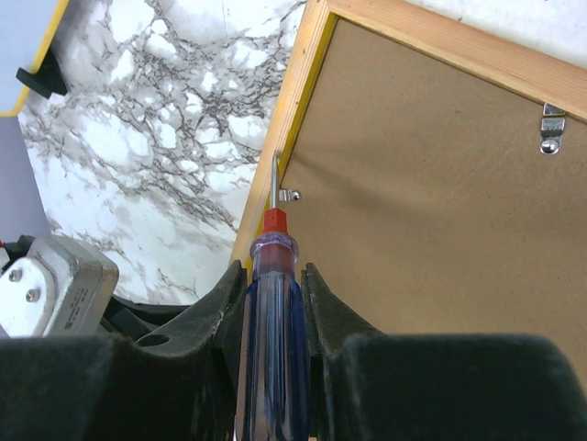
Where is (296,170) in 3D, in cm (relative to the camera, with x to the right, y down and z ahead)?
(0.0, -3.3, 22.6)

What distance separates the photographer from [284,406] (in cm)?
8.9

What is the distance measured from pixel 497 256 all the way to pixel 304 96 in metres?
0.13

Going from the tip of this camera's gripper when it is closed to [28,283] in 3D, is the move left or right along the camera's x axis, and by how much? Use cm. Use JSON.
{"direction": "left", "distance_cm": 11.0}

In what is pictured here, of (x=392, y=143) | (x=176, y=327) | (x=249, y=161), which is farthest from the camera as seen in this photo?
(x=249, y=161)

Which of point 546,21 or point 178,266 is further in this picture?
point 178,266

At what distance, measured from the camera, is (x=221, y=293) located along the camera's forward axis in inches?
4.05

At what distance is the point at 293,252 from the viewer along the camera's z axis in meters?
0.14

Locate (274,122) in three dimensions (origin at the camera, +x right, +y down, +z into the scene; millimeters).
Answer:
(-13, -60, 214)

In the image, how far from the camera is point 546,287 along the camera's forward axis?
16.9 centimetres

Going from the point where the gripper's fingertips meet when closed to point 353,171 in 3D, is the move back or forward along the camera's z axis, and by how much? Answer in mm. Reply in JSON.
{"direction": "forward", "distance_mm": 56}

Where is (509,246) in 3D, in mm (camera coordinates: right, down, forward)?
(103, 11, 172)

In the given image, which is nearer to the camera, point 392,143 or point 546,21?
point 546,21

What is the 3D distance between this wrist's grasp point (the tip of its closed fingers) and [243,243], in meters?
0.12

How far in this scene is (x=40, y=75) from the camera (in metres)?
0.34

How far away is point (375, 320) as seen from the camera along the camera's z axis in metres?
0.23

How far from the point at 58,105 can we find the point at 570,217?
1.511 ft

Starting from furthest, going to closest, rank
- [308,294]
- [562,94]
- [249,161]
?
[249,161] → [562,94] → [308,294]

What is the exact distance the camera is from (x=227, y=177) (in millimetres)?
276

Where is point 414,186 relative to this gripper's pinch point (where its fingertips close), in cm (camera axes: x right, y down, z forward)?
(6.8, -3.9, 4.0)

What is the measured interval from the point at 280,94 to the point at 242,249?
11.3 centimetres

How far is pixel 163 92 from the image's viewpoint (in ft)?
0.94

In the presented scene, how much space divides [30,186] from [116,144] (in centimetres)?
26.9

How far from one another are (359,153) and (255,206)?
0.08 metres

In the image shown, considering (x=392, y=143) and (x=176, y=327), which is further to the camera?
(x=392, y=143)

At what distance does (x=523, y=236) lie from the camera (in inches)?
6.60

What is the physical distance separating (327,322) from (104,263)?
132 millimetres
